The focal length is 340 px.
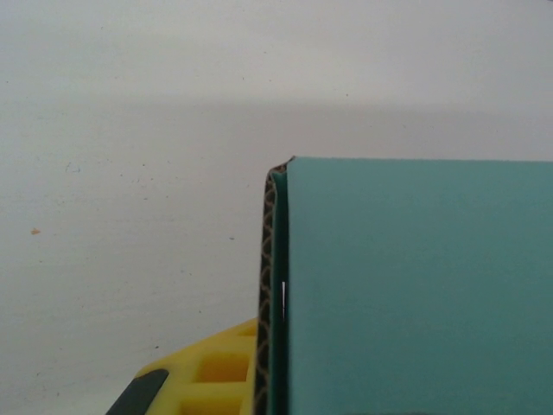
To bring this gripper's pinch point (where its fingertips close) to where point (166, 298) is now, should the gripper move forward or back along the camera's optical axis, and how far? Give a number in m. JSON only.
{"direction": "forward", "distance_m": 0.067}

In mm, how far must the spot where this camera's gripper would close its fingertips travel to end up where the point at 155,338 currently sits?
85

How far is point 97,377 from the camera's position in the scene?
14.0 centimetres

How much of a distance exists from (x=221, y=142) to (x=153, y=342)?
0.381 ft

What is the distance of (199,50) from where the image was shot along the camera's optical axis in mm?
228

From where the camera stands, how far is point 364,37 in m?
0.296

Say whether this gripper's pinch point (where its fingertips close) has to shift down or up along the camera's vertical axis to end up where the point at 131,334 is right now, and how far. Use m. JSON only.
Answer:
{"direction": "down", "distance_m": 0.022}

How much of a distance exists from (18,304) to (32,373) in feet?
0.094

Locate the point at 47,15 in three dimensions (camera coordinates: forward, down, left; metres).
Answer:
(0.200, -0.115, 0.135)

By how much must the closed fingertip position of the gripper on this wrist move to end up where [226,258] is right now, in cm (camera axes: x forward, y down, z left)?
(8.5, -0.8, 2.7)

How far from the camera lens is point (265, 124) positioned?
0.728 ft

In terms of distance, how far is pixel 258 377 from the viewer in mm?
61

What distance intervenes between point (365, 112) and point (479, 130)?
118 mm

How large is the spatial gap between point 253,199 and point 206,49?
11.4 cm

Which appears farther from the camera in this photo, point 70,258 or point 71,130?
point 71,130

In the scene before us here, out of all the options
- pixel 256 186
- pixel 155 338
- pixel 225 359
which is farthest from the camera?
pixel 256 186

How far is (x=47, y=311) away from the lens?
0.470 ft

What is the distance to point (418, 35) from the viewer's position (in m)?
0.327

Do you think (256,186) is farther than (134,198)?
Yes

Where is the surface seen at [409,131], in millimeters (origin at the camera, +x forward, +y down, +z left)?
(266, -60, -107)

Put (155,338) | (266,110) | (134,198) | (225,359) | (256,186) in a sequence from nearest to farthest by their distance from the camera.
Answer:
(225,359), (155,338), (134,198), (256,186), (266,110)

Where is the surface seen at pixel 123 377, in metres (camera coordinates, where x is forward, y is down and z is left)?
(0.143, 0.072, 0.064)

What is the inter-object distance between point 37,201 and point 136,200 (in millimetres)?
44

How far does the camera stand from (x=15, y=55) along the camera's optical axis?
0.603 ft

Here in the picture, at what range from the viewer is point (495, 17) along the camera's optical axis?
40.0cm

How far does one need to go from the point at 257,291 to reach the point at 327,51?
201 millimetres

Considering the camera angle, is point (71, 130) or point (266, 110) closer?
point (71, 130)
